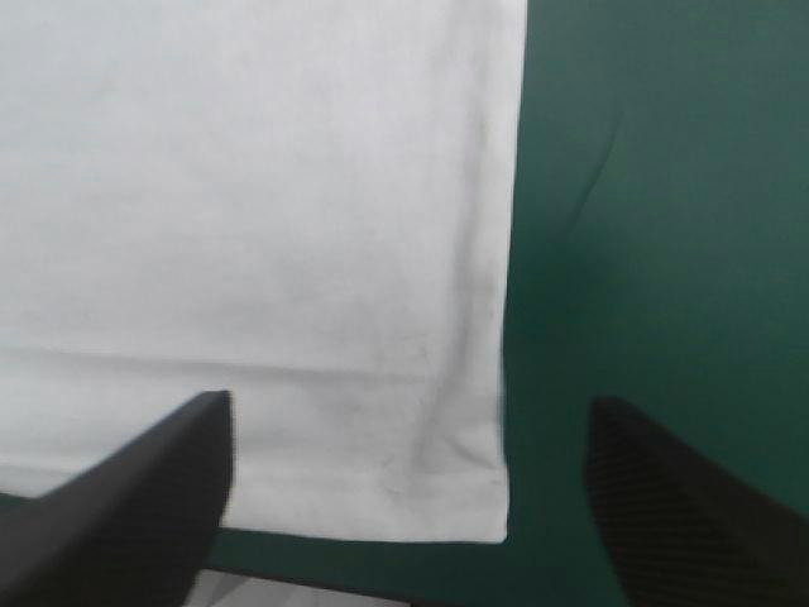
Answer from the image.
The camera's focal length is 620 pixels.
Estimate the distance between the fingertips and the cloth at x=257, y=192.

About 0.093 m.

